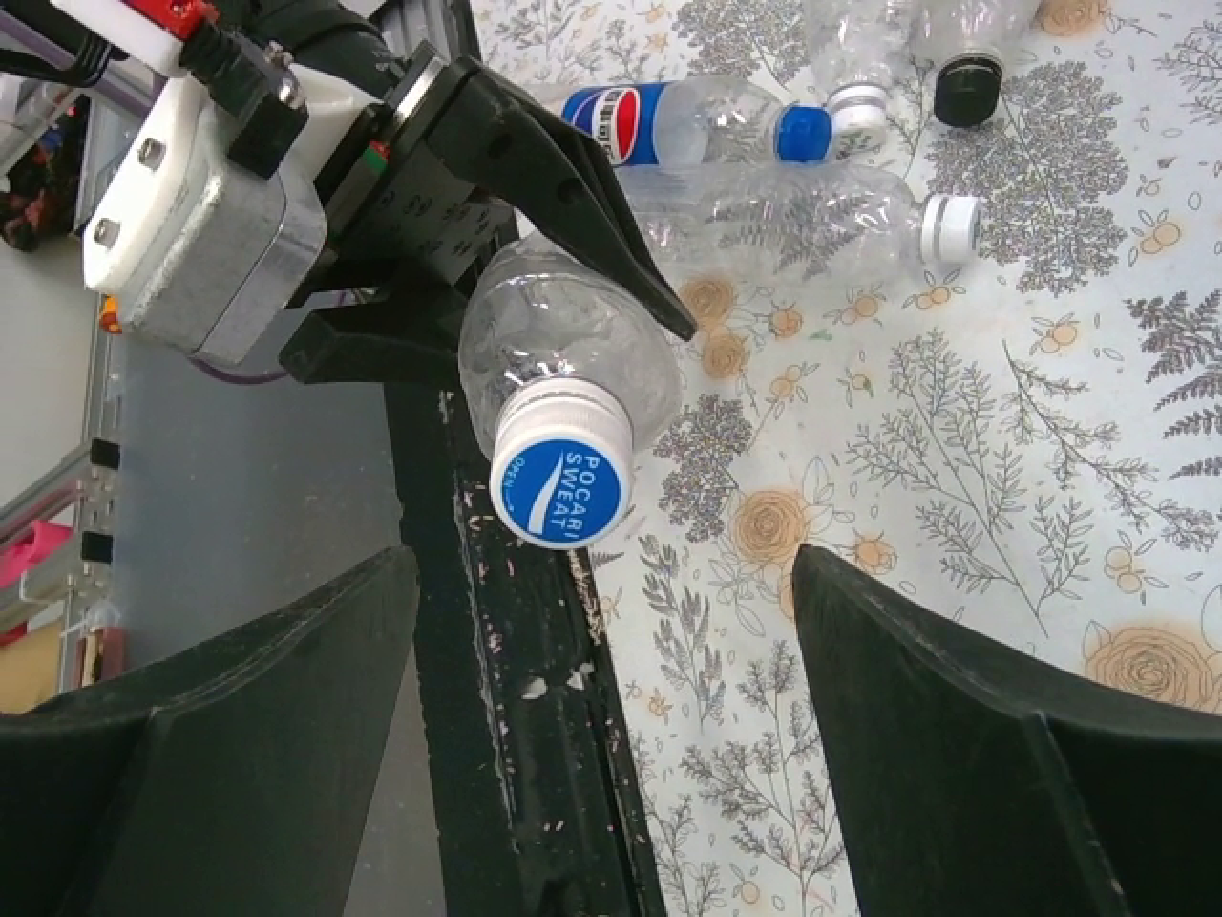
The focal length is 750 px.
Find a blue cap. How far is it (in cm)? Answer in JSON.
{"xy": [804, 134], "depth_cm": 40.0}
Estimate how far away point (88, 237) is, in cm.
15.6
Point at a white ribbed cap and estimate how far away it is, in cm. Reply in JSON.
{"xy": [562, 453], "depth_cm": 14.9}
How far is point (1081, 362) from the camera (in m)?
0.336
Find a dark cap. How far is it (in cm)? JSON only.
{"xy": [969, 81], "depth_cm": 36.6}
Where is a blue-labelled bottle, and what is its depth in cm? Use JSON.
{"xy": [697, 119], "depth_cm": 43.1}
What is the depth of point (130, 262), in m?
0.145
